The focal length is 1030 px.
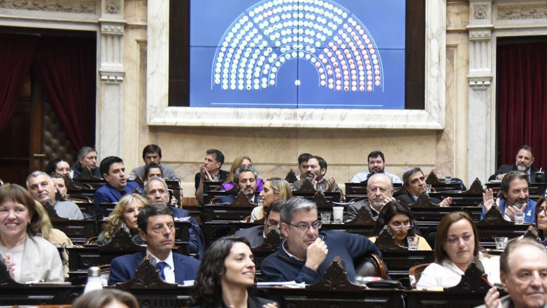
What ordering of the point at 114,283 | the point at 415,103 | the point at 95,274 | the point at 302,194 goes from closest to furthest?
1. the point at 95,274
2. the point at 114,283
3. the point at 302,194
4. the point at 415,103

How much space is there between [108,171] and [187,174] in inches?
109

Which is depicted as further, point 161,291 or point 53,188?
point 53,188

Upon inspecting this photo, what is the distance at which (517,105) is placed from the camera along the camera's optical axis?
12.7 m

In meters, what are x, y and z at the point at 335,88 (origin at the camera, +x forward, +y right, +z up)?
(12.40, 0.74, 0.78)

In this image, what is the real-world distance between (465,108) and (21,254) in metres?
7.82

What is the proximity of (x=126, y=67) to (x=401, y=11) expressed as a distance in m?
3.35

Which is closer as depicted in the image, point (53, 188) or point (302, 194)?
point (53, 188)

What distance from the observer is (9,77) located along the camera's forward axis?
13.0 m

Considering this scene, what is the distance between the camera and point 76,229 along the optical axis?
7.70 meters

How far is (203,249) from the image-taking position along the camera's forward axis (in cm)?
757

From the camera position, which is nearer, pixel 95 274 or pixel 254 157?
pixel 95 274

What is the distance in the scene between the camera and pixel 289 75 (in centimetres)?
1244

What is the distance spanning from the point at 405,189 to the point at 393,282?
4.23 meters

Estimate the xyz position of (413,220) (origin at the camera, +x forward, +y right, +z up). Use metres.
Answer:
(6.76, 0.92, -0.44)

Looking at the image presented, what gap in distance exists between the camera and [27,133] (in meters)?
13.4

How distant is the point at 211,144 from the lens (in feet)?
41.0

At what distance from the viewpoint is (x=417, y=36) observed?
12.3 meters

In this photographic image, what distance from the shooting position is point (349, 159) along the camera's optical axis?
12.4 metres

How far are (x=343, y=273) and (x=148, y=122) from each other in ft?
25.8

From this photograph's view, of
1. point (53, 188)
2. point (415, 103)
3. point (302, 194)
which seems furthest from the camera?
point (415, 103)

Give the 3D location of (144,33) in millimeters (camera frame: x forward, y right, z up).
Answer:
(12601, -1539, 1437)

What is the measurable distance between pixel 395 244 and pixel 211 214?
2.66 m
